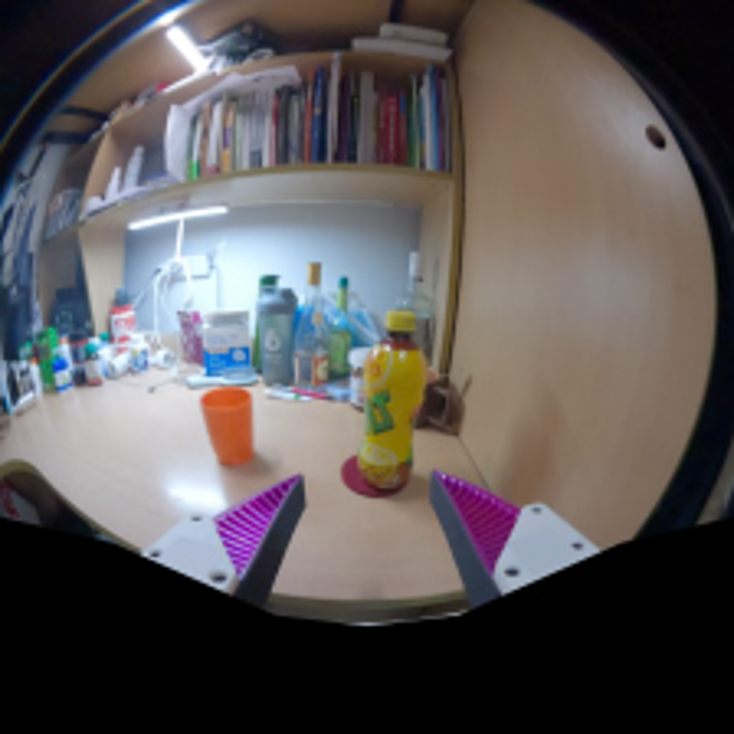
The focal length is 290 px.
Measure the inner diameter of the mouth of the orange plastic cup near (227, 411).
0.066 m
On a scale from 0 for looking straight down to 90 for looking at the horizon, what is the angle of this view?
72 deg
